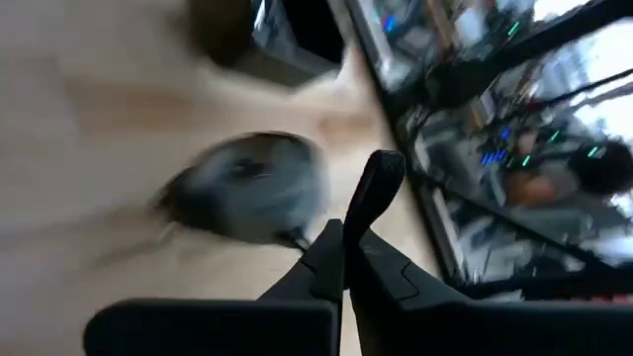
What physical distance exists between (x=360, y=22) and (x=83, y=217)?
58.5 centimetres

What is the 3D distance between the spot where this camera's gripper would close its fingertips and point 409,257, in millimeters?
413

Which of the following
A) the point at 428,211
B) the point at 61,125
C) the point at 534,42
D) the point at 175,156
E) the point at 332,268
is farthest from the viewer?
the point at 428,211

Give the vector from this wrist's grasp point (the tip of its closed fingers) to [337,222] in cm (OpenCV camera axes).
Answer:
(-0.4, -0.5, -0.5)

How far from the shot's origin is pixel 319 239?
0.088m

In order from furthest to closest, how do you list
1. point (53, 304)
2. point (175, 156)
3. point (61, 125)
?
point (175, 156) → point (61, 125) → point (53, 304)

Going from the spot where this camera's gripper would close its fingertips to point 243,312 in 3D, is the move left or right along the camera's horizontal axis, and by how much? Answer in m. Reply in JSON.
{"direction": "left", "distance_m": 0.018}

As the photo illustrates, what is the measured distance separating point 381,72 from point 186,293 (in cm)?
52.2

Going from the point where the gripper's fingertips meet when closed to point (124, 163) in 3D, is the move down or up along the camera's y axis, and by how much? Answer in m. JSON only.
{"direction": "up", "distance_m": 0.029}

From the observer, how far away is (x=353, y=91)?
504 millimetres

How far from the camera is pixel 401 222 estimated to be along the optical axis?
1.644 feet

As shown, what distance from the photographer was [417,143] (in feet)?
2.044

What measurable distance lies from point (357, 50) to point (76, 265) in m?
0.537

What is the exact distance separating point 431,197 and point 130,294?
1.712ft

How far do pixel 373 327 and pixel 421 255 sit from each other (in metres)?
0.491

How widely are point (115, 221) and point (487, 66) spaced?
20.93 inches

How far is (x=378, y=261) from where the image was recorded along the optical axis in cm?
7.5

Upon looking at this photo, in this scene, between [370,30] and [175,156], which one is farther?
[370,30]

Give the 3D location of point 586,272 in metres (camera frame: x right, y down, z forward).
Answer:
(0.389, 0.134, 0.461)

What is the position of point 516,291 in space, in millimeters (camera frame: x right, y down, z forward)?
(318, 178, 510)

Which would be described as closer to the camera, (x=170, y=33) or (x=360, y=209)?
(x=360, y=209)

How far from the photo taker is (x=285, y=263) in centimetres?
26.9

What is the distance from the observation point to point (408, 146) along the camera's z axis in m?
0.585

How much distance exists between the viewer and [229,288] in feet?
0.719

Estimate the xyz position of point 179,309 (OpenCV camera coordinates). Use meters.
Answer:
(-0.015, 0.014, 0.035)

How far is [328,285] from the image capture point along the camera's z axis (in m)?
0.063

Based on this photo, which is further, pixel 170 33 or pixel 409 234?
pixel 409 234
